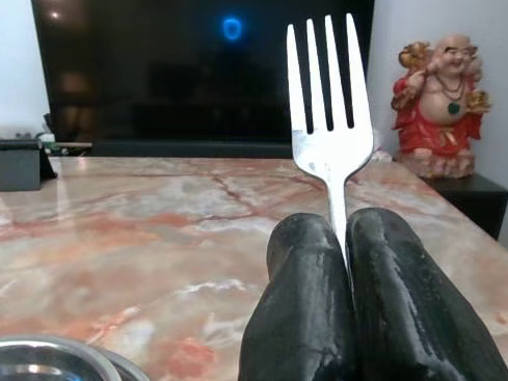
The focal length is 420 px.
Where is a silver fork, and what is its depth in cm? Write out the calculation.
Location: (332, 154)
Edge pixels: (292, 143), (372, 135)
Apparent size = sqrt((372 - 292)^2 + (143 - 135)^2) = 80 px
Real size ≈ 2.4 cm
Depth = focal length * real size / apparent size = 420 * 2.4 / 80 = 12.6 cm
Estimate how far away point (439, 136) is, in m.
1.38
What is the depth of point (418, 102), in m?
1.36
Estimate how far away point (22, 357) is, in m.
0.23
